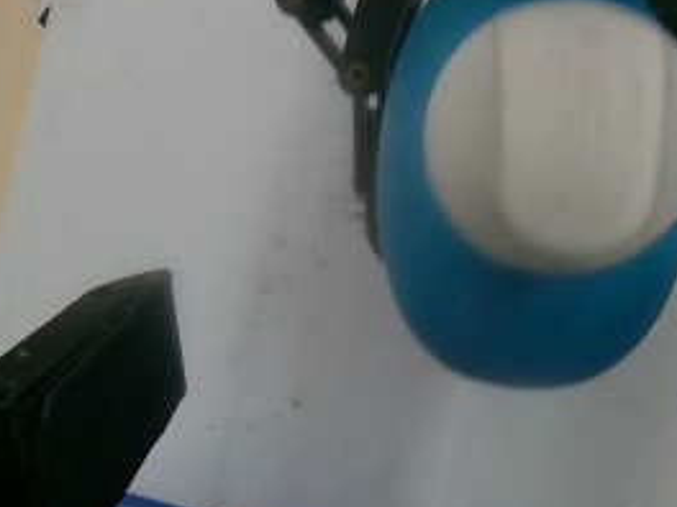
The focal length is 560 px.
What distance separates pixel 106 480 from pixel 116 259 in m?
0.341

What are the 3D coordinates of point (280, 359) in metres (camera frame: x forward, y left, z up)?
(0.354, 0.036, -0.068)

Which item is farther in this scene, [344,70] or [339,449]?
[339,449]

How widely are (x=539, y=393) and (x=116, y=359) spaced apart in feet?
0.949

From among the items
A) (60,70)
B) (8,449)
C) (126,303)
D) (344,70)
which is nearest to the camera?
(8,449)

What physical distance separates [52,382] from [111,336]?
1.2 cm

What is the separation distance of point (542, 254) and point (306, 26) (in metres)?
0.092

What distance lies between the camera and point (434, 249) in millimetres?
79

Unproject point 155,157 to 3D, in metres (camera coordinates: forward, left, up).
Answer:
(0.399, 0.126, 0.066)

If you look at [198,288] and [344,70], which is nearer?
[344,70]

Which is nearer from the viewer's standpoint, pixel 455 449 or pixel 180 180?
pixel 455 449

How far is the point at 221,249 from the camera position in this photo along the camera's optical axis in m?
0.376

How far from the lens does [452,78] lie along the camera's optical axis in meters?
0.067

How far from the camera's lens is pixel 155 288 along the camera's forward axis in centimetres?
8.7

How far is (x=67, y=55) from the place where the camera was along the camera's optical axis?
0.429m

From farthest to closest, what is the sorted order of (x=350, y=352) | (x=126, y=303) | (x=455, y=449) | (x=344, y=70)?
1. (x=350, y=352)
2. (x=455, y=449)
3. (x=344, y=70)
4. (x=126, y=303)

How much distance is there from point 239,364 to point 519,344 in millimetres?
297

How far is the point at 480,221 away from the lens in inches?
2.51

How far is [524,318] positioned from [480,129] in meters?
0.030

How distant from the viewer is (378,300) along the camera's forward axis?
34.6 cm

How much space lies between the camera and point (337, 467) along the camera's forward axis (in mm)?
335

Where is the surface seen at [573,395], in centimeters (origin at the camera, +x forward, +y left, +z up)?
(31.1, -13.6, -8.3)

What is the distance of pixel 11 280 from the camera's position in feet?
1.341
